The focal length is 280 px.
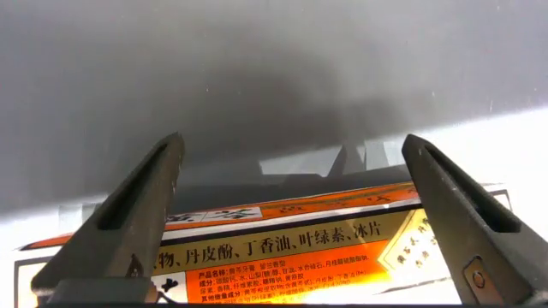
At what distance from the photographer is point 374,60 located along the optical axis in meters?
0.164

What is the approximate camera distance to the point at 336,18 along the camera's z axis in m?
0.160

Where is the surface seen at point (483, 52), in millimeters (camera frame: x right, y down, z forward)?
(122, -61, 163)

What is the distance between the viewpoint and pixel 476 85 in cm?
16.6

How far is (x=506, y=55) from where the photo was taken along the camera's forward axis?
0.535 ft

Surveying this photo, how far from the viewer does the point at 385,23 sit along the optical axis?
0.529 feet

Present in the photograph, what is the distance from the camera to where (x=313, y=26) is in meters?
0.161

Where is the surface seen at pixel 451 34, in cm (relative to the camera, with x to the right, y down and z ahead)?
(10.3, -7.1, 16.1)

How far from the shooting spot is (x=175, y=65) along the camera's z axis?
6.11 inches

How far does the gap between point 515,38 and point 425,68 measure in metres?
0.055

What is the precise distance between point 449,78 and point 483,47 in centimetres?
2.5

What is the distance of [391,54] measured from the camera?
0.163 meters

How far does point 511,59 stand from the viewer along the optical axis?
16.3 cm

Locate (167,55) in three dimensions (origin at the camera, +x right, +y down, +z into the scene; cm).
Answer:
(-5.8, -5.7, 15.5)
